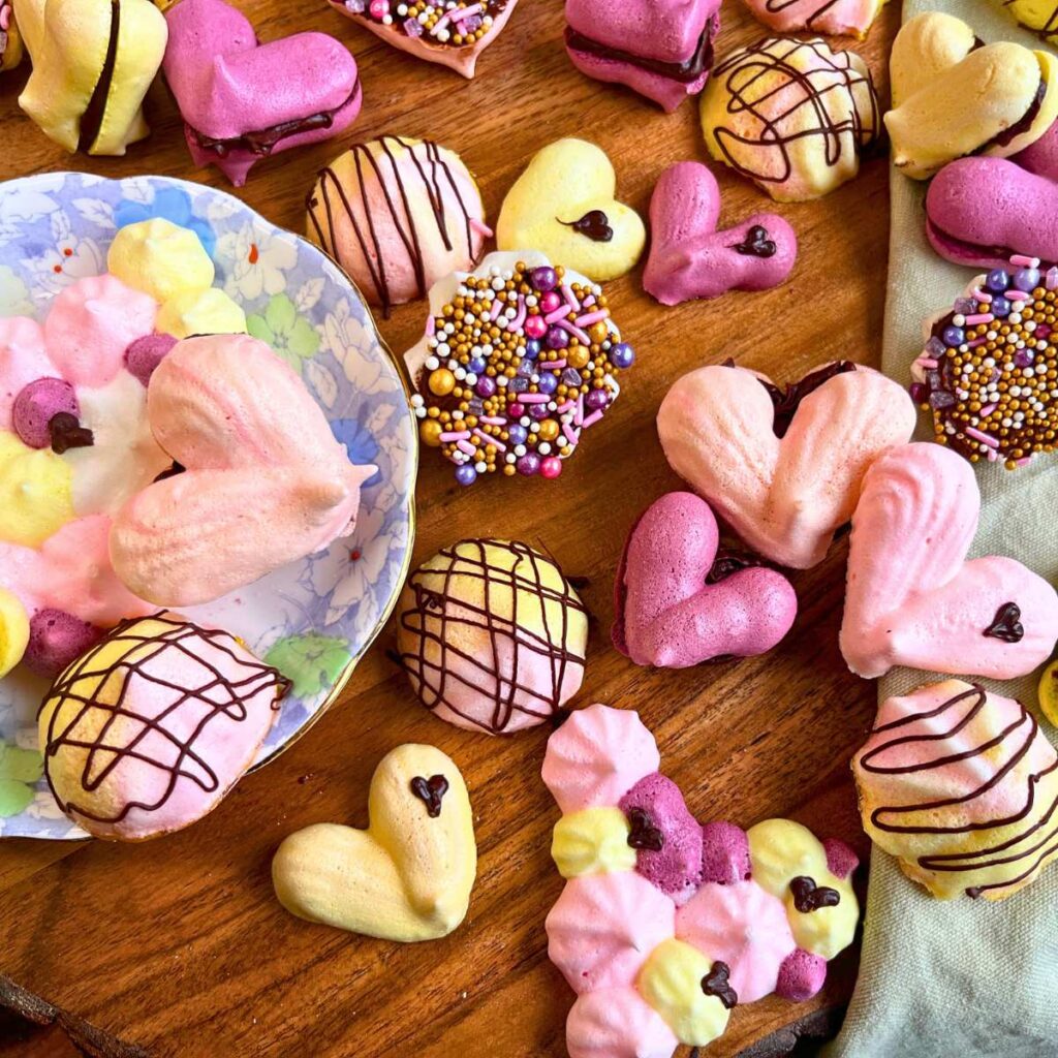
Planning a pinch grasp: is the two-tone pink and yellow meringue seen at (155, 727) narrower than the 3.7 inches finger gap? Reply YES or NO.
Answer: YES
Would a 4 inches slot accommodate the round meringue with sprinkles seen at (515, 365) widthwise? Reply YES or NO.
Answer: YES
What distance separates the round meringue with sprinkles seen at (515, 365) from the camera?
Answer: 15.6 inches
